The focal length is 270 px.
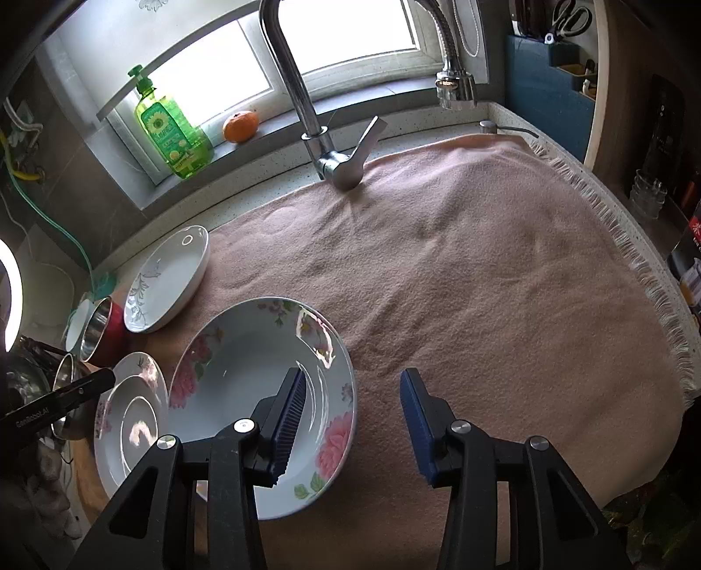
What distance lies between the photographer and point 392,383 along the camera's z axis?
0.633ft

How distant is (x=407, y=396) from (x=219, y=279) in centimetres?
27.5

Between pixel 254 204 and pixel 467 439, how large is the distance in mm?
474

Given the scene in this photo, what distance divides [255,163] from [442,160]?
1.111 ft

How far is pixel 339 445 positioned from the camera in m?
0.151

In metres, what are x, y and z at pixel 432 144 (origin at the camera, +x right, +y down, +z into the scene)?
(0.109, -0.218, 0.312)

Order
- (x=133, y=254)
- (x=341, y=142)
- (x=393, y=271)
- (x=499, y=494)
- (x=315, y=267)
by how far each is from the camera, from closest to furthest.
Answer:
(x=499, y=494), (x=393, y=271), (x=315, y=267), (x=341, y=142), (x=133, y=254)

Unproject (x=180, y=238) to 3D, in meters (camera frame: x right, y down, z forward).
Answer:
(-0.267, -0.103, 0.353)

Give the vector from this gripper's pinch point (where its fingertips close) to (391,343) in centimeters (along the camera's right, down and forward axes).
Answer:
(2.9, -0.7, 7.8)

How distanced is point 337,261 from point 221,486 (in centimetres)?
23.1

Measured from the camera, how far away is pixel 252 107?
43.6cm

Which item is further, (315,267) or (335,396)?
(315,267)

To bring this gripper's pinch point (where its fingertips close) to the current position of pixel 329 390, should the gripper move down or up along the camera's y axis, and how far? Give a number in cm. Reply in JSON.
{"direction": "down", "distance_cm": 2.2}

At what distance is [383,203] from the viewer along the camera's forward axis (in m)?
0.281

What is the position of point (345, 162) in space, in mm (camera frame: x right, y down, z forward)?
(-7, -166, 284)

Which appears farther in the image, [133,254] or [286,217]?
[133,254]

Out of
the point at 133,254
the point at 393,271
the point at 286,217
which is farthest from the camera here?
the point at 133,254

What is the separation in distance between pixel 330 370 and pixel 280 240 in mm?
181

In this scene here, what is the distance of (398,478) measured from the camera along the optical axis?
0.155 m

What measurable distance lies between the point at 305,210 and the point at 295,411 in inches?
10.90

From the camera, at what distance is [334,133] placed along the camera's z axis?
16.45 inches

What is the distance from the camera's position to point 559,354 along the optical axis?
161 millimetres

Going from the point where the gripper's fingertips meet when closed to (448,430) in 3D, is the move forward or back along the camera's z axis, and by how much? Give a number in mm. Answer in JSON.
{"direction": "back", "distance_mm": 54}

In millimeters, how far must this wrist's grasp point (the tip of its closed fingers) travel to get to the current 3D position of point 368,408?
69

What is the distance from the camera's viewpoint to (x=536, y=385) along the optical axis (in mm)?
156

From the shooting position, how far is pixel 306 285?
10.01 inches

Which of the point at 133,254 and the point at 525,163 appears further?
the point at 133,254
